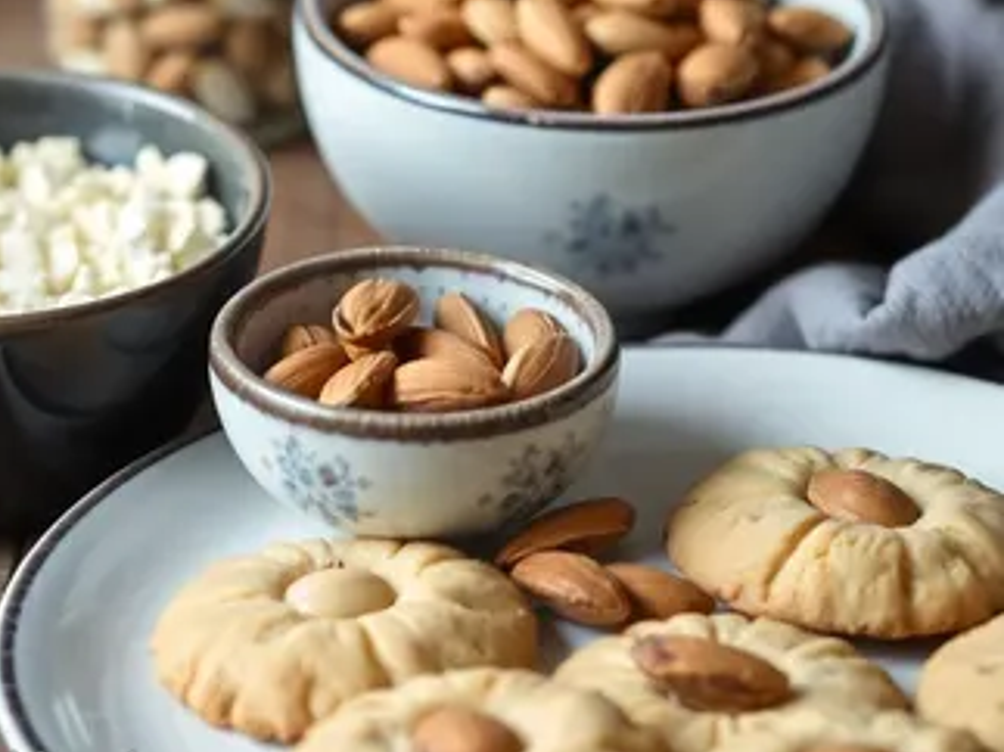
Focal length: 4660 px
The almond cookie seen at (331, 629) lies at roughly 74.9 cm from the camera.
The whole almond seen at (710, 672) lies at roughly 72.8 cm from the camera.
The small ceramic bowl seen at (595, 166) lies at roughly 87.0 cm from the camera.
The point at (884, 408) lies at roughly 84.5 cm from the camera.
The point at (685, 265) lies at roughly 88.9 cm from the camera.
The point at (505, 399) lies at roughly 78.7 cm from the camera.
The point at (436, 520) appears at a camera distance of 78.2 cm.
As the crow flies, the small ceramic bowl seen at (595, 166) to the almond cookie seen at (331, 629) is 14.8 cm.
